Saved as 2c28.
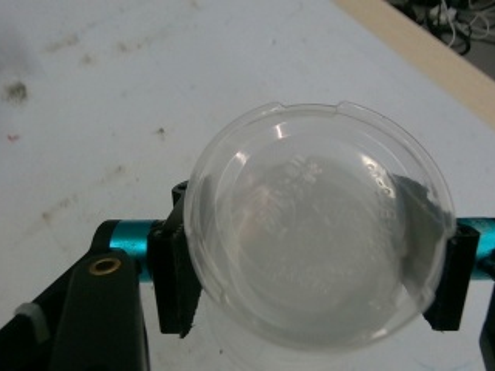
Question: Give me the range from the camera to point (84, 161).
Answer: 11.9 inches

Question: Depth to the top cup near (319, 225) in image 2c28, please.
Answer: 3.4 inches

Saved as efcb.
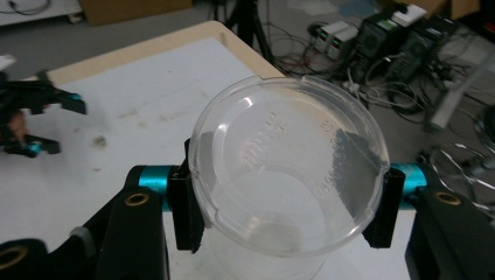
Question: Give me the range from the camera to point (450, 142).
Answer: 52.7 inches

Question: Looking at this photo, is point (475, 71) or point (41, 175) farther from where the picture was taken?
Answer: point (475, 71)

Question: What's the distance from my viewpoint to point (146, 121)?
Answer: 18.3 inches

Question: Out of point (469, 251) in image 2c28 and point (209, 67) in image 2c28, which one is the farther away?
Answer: point (209, 67) in image 2c28

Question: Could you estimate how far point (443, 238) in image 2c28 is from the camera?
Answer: 3.1 inches

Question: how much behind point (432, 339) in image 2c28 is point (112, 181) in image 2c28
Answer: 2.5 inches

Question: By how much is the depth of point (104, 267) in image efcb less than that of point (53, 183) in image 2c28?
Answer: 9.7 inches

